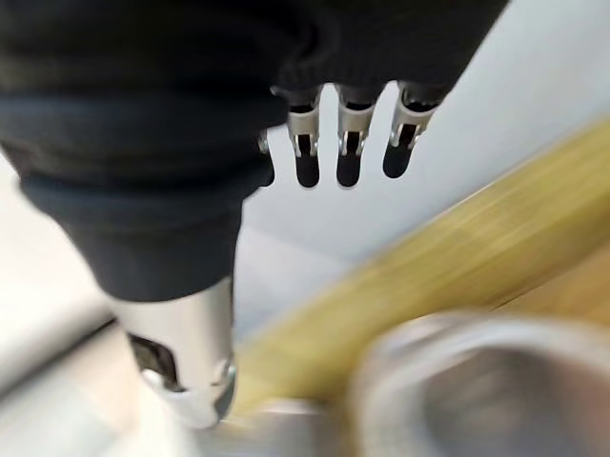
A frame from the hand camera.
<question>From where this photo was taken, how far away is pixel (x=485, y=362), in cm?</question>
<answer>About 17.0 cm from the camera.</answer>
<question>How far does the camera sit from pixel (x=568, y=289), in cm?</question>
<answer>About 18.6 cm from the camera.</answer>
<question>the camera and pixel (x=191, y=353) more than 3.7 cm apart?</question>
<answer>Yes</answer>
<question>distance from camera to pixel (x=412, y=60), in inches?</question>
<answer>Roughly 2.6 in from the viewpoint.</answer>
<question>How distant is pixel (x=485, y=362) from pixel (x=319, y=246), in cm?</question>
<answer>Approximately 12.2 cm.</answer>
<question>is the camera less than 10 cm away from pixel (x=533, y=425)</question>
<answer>No</answer>
